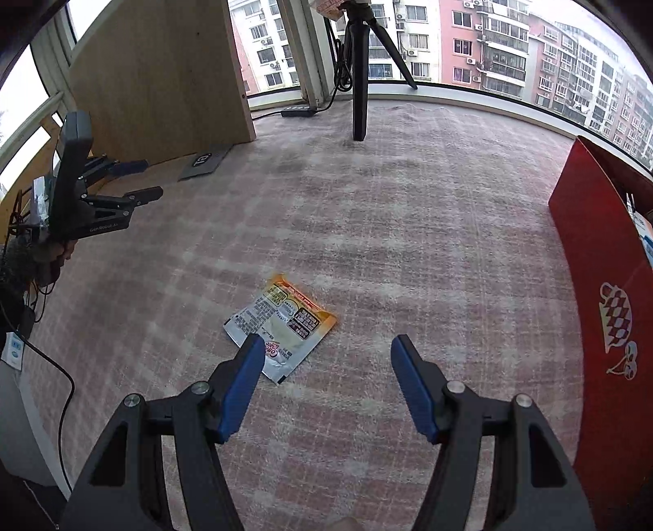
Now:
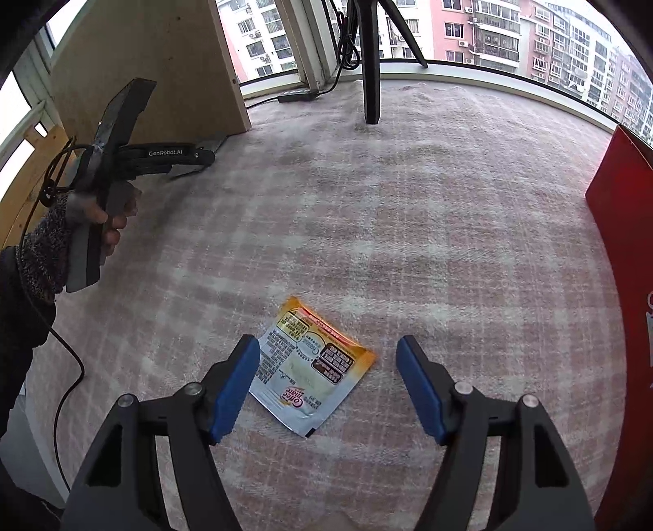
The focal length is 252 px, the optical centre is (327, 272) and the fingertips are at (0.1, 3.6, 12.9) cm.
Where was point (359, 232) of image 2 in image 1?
[334, 228]
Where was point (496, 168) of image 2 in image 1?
[460, 179]
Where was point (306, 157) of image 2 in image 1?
[299, 167]
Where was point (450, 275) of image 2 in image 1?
[404, 262]
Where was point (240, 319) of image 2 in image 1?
[235, 290]
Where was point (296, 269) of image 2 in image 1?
[283, 254]
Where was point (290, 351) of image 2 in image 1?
[271, 313]
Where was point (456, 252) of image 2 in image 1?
[411, 245]
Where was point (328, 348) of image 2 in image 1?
[300, 311]
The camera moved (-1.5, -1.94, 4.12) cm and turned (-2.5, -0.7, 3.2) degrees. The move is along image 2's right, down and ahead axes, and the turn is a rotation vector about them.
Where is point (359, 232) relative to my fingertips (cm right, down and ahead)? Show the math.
In image 1: (334, 228)
Lens distortion: small
Corrected for the turn = (334, 228) rotated by (2.5, 0.7, -3.2) degrees = (334, 216)
Parallax in x = 334 − 359 = -25 px
Pixels from centre = 334 − 327 = 7 px
Depth = (focal length × move right − pixels from centre × move ahead) / parallax = (252 × (-1.5) − 7 × 4.12) / (-25) = (-378 − 28.84) / (-25) = -406.84 / (-25) = 16.3 cm
Right of the camera = (x − centre x) × depth / focal length = (359 − 327) × 16.3 / 252 = 2.1 cm
Down from the camera = (y − centre y) × depth / focal length = (232 − 272) × 16.3 / 252 = -2.6 cm
From the fingertips = (right, down, depth) − fingertips = (2.1, -2.6, 16.3) − (0.1, 3.6, 12.9) = (2.0, -6.2, 3.4) cm
Would the fingertips close on that exact spot? no
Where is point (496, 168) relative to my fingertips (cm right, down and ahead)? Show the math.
In image 1: (460, 179)
Lens distortion: too large to triangulate
Depth ≈ 16.7 cm
Right of the camera ≈ 14.5 cm
Down from the camera ≈ -9.0 cm
From the fingertips = (right, down, depth) − fingertips = (14.5, -9.0, 16.7) − (0.1, 3.6, 12.9) = (14.4, -12.6, 3.8) cm
Would the fingertips close on that exact spot? no
